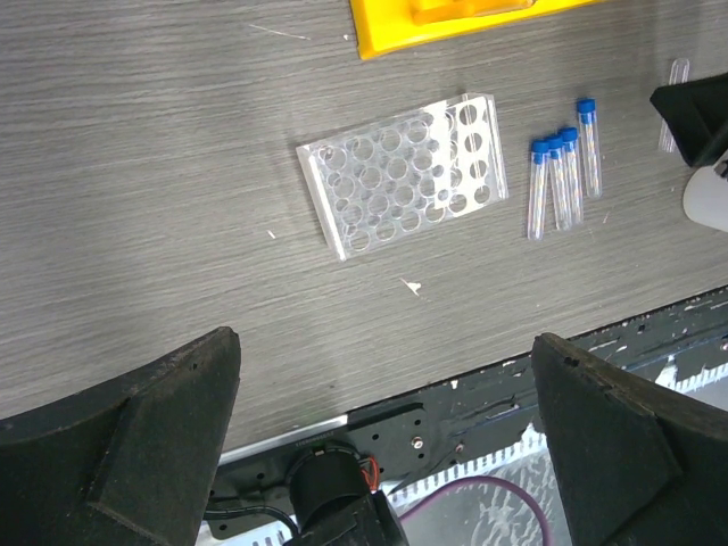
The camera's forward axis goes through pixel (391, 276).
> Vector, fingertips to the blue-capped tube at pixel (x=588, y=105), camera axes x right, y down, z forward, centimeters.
[15.7, -15.2, 23.4]
